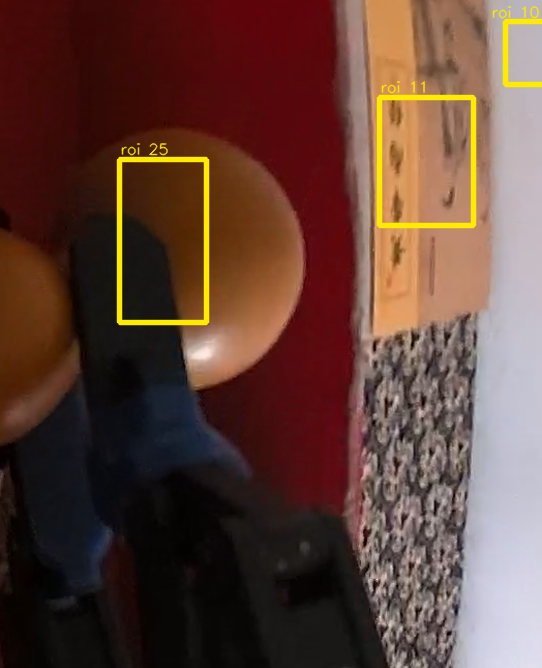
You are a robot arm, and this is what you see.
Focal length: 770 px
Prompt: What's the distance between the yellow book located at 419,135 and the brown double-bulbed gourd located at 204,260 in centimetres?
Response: 37.4 cm

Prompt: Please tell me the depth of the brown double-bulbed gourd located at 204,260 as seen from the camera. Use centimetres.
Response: 13.8 cm

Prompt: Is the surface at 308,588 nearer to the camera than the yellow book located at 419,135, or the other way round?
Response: the surface at 308,588

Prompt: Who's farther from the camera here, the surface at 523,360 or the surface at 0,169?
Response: the surface at 523,360

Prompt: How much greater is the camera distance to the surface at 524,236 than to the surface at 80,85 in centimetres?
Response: 29.1 cm

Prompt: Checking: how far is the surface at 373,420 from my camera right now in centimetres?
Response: 49.3 cm

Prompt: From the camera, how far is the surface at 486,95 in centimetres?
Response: 55.6 cm

